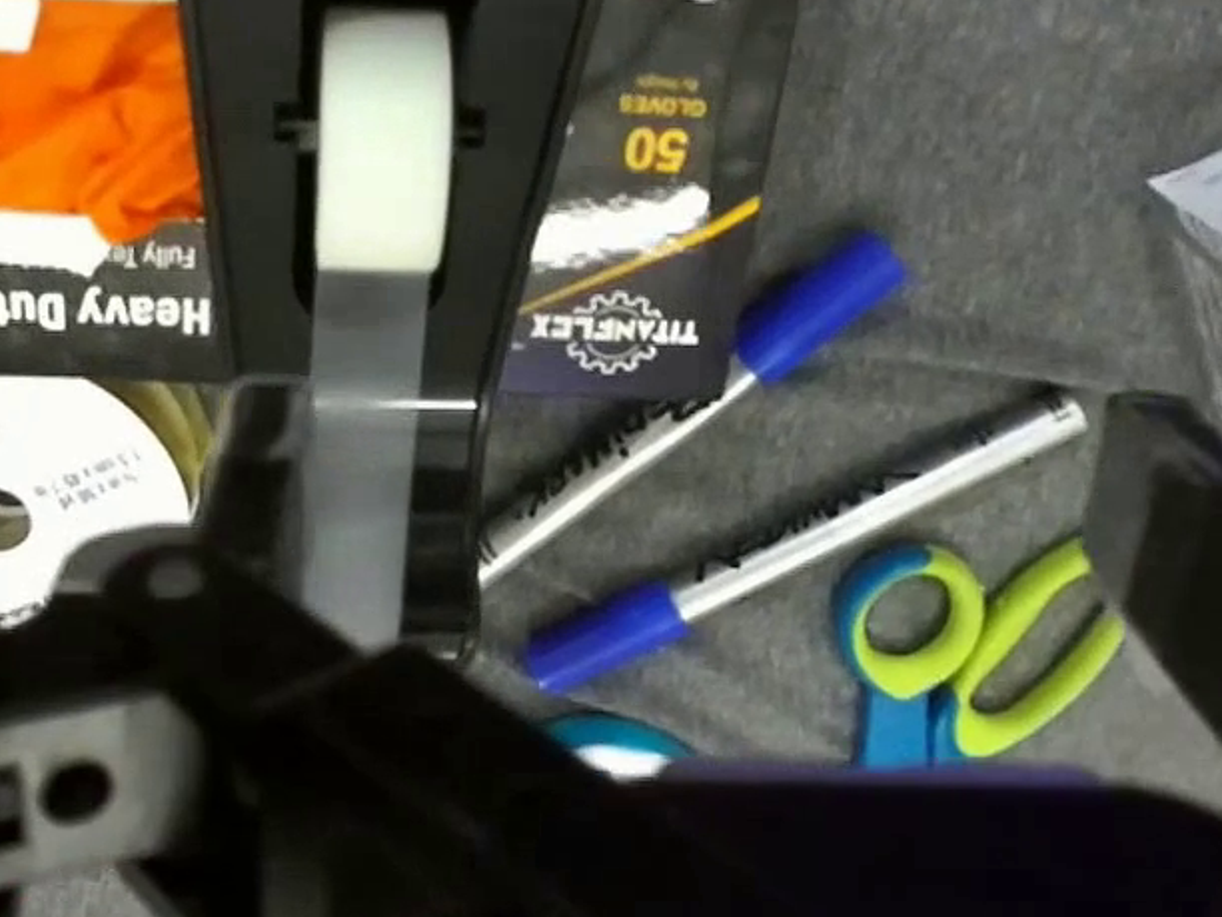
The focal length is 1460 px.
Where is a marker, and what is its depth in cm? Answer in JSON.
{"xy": [633, 624], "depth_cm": 40.9}
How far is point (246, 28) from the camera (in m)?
0.219
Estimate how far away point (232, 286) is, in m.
0.248
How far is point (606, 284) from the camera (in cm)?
31.1
